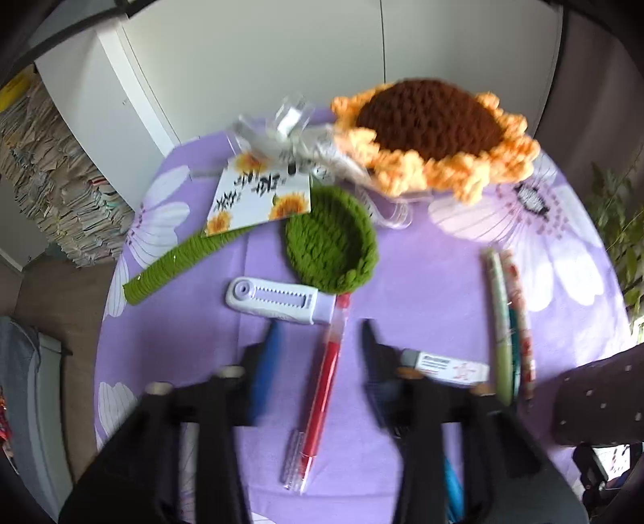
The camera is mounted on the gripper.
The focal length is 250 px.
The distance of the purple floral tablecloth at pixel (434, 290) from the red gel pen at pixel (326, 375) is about 94 mm.
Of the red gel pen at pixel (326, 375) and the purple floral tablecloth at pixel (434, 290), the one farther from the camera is the purple floral tablecloth.
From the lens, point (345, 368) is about 145 mm away.
